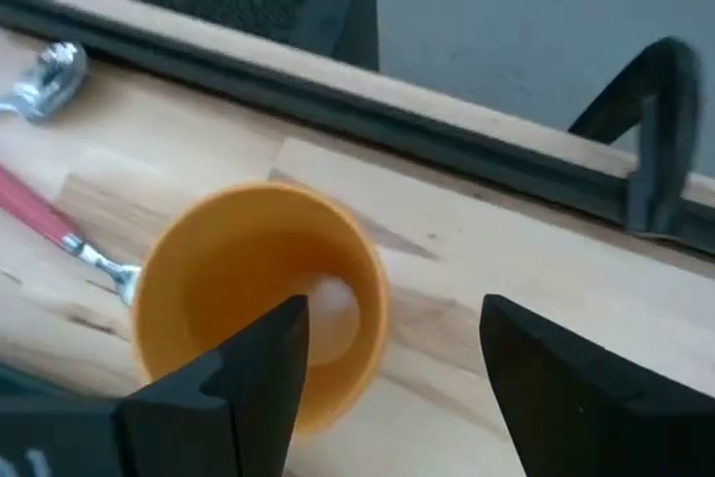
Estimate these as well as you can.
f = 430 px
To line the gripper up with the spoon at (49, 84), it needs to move 18.6 centimeters left.
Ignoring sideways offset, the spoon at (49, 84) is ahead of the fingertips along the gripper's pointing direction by 16.3 centimeters.
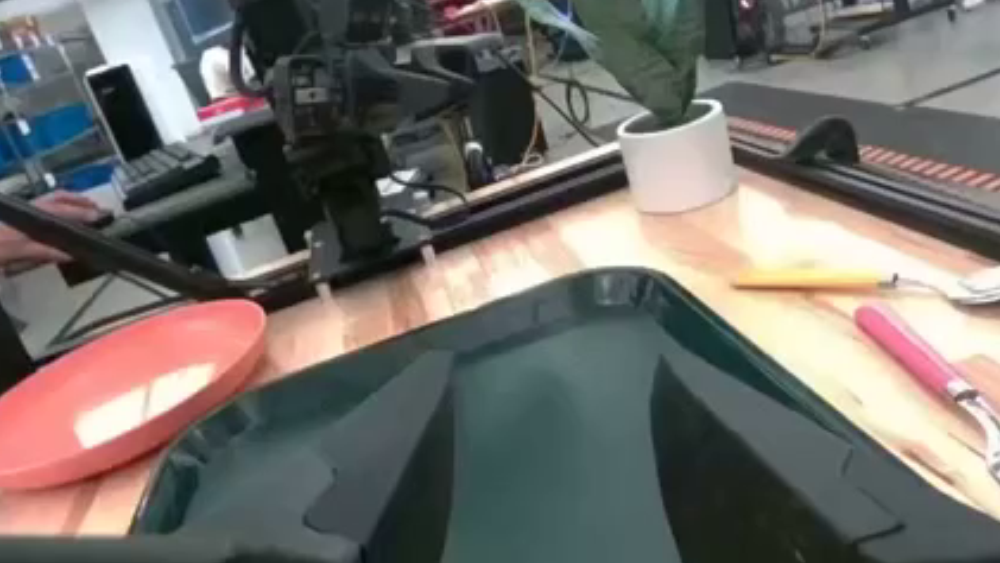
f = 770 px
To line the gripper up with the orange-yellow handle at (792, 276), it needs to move 19.6 centimeters right.
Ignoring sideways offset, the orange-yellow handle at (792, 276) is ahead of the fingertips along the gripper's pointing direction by 37.2 centimeters.
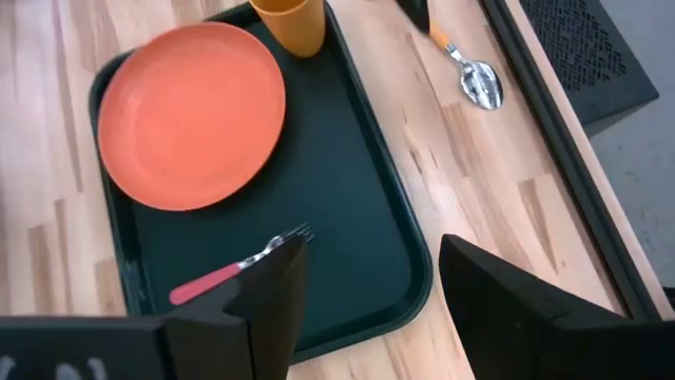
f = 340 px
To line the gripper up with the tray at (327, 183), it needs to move 2.6 centimeters left.
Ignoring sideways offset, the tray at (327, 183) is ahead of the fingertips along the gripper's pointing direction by 28.9 centimeters.
